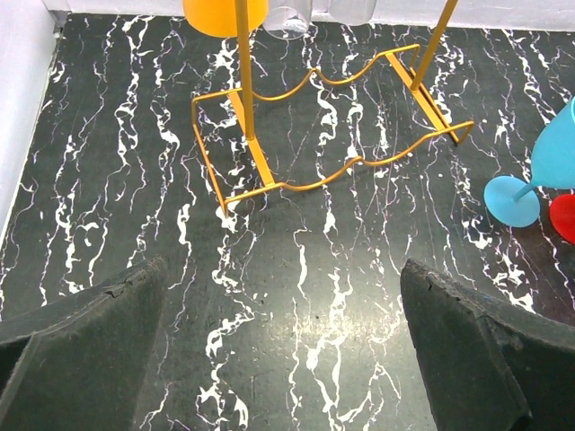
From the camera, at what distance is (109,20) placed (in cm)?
60.2

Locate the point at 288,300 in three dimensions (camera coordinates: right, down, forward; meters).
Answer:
(0.002, 0.096, 0.437)

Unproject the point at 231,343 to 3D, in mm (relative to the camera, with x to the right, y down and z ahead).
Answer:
(-60, 137, 414)

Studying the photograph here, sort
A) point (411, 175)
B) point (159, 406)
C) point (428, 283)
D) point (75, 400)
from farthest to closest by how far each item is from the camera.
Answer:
point (411, 175) → point (159, 406) → point (428, 283) → point (75, 400)

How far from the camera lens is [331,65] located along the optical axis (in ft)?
1.938

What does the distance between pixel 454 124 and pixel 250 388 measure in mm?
446

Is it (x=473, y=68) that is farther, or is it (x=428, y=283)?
(x=473, y=68)

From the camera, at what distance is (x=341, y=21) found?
0.632 metres

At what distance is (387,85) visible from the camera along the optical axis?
0.580 meters

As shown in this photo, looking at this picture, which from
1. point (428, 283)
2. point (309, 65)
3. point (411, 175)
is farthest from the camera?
point (309, 65)

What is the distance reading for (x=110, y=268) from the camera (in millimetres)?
441

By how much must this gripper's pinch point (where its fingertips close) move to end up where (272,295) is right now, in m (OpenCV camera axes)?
(-0.015, 0.072, 0.289)

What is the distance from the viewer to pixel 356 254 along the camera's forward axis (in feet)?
1.522

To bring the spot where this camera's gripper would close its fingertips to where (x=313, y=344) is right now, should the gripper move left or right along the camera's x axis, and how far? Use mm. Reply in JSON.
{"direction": "right", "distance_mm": 29}

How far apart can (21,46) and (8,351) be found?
0.624 metres

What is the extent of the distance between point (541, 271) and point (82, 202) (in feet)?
1.862

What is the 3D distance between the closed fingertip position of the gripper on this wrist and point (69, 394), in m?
0.082

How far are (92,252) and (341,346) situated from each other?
0.993 ft

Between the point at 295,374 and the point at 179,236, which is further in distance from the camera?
the point at 179,236

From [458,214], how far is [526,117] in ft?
0.697

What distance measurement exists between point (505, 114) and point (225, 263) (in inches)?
18.16

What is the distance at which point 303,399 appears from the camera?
1.296ft

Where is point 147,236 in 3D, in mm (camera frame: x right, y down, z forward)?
(-165, 25, 459)

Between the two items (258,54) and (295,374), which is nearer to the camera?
(295,374)

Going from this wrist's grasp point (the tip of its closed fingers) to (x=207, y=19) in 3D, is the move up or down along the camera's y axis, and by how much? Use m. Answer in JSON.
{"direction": "up", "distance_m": 0.197}

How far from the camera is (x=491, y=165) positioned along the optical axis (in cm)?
53.0

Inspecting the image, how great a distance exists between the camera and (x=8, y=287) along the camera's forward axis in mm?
425
